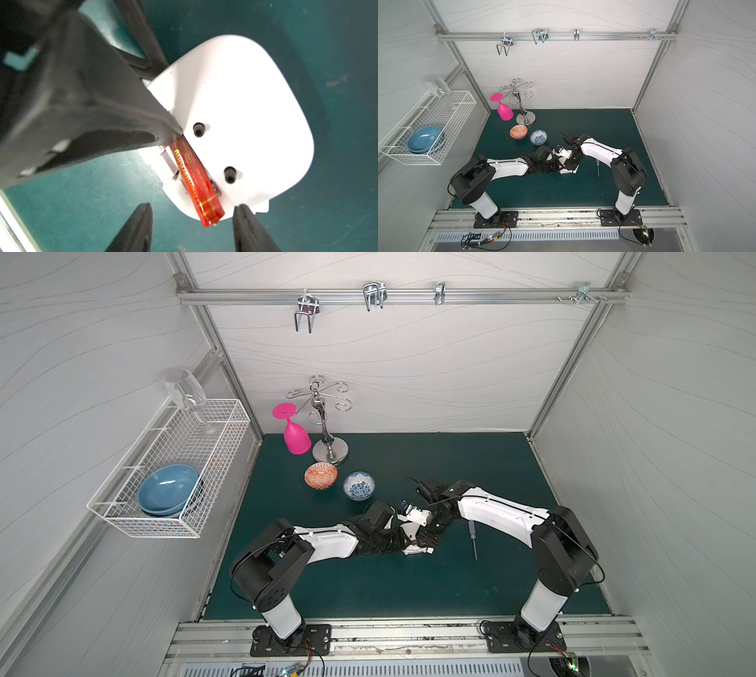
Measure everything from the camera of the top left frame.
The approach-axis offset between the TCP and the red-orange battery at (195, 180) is 1.9 cm.
